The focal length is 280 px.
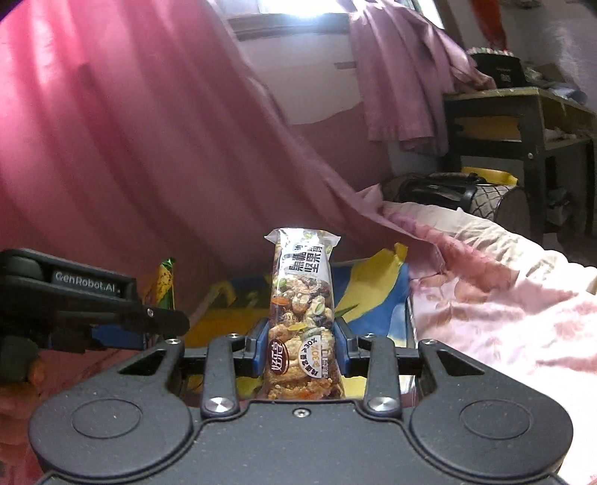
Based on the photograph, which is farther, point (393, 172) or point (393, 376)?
point (393, 172)

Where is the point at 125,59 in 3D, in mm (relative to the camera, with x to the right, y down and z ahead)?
(-303, -343, 315)

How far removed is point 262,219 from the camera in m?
0.509

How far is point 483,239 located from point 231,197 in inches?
16.43

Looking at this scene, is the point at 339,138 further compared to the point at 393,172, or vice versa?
the point at 393,172

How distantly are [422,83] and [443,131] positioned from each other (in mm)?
151

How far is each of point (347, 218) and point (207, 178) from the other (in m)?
0.252

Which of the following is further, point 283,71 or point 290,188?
point 283,71

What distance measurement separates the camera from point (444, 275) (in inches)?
14.22

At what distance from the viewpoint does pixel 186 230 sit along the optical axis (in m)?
0.503

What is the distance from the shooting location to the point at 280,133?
40.8cm

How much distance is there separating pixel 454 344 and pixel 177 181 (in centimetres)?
47.3

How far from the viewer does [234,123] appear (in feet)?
1.466

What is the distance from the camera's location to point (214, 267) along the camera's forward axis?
21.14 inches

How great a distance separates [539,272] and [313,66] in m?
0.652

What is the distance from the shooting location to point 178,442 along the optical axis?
0.041m

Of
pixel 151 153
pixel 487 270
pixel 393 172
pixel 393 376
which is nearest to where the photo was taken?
pixel 393 376

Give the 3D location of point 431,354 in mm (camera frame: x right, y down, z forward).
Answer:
(42, 31, 80)

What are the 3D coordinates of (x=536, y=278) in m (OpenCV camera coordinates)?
(0.288, 0.025, 0.251)

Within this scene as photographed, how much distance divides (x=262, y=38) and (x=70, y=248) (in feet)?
2.051

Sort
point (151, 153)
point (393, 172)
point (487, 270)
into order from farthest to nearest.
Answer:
point (393, 172), point (151, 153), point (487, 270)

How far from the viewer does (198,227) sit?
0.470m

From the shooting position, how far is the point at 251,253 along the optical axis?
0.520 m
